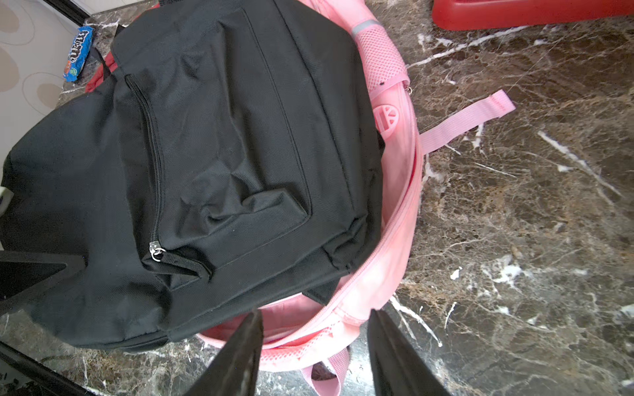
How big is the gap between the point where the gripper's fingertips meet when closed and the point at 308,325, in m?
0.12

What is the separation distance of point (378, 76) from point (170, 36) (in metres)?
0.25

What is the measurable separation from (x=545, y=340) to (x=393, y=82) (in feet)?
0.91

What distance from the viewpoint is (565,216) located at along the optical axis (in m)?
0.22

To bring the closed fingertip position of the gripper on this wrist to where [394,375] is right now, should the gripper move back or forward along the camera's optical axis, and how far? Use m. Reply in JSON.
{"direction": "back", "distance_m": 0.028}

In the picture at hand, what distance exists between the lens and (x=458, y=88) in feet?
0.89

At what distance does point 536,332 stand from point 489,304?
4.1cm

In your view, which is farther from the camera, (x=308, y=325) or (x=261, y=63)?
(x=261, y=63)

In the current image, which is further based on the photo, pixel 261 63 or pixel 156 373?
pixel 156 373

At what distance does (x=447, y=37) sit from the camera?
0.938ft

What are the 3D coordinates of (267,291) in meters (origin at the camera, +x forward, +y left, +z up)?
(0.189, 0.041, -0.076)

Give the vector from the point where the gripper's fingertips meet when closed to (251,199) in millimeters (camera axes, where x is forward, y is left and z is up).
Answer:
(101, 56, 49)

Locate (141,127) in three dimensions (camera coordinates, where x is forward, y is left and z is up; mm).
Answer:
(250, 196, 73)

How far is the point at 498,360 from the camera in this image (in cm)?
21.4

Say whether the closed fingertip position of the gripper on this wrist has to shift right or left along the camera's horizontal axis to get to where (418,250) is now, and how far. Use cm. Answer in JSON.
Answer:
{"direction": "right", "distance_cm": 11.6}

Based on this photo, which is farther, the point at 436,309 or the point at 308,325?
the point at 436,309

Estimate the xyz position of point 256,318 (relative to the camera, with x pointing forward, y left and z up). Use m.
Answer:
(0.088, 0.023, -0.045)

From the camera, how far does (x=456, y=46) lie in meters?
0.28

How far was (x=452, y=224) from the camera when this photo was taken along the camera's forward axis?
24.6 centimetres

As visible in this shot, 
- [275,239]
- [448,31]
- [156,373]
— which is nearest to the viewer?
[275,239]

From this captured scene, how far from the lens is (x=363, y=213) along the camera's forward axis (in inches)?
7.12

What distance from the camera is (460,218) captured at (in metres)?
0.24

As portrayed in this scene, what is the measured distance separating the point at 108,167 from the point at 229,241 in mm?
185

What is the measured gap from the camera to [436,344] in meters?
0.23

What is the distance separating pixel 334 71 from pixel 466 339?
276mm

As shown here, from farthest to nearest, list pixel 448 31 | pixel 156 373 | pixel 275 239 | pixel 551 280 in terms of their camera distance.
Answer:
pixel 156 373, pixel 448 31, pixel 551 280, pixel 275 239

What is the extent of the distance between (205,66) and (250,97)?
0.251ft
